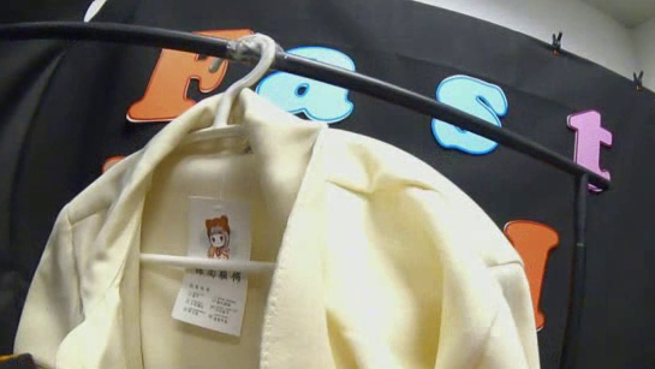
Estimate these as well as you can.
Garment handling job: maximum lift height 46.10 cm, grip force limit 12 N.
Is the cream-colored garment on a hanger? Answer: Yes, it is on a white hanger.
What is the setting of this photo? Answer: A clothes rack in front of a black backdrop with colorful letters
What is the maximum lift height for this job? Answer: 46.10 cm
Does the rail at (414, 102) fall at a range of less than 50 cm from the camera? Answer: yep
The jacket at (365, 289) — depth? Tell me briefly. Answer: 14.2 cm.
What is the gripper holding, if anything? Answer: Nothing that can be seen
